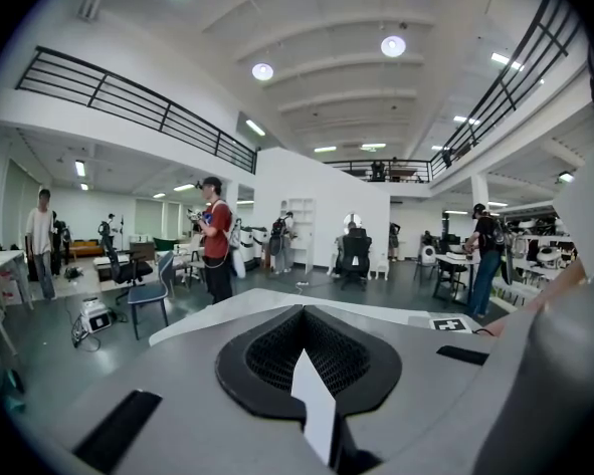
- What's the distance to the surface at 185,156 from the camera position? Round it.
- 2.6 m.
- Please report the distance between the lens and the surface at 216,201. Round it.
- 1.5 m.
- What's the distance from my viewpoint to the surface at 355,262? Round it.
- 2.6 m.
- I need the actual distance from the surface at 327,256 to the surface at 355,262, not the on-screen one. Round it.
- 1.3 m.
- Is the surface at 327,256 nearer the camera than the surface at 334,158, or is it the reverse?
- The surface at 327,256.
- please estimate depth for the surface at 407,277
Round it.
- 3.1 m.
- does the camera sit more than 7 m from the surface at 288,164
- No.
